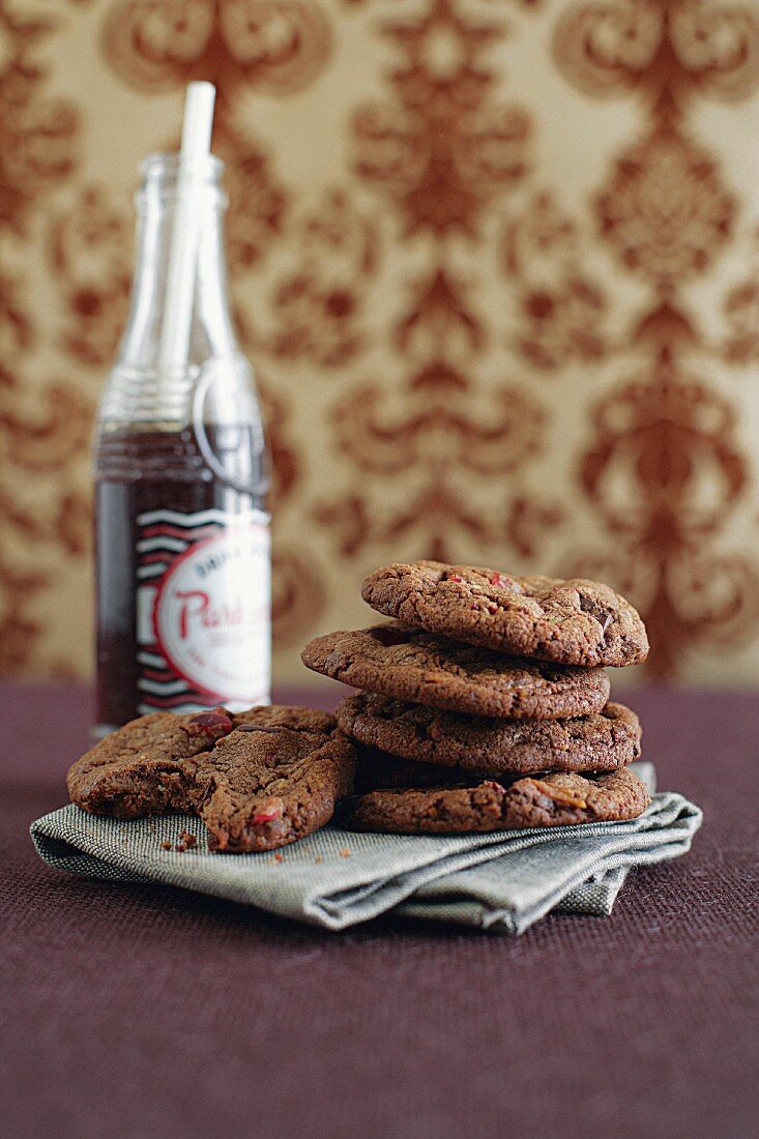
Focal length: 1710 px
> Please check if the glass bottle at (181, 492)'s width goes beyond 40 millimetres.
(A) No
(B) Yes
(B)
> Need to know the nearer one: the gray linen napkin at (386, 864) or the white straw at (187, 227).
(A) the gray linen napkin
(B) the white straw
(A)
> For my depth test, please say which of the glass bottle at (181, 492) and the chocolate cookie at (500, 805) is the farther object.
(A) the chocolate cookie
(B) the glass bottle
(B)
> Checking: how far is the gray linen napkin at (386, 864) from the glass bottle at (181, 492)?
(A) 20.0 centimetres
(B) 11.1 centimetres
(A)
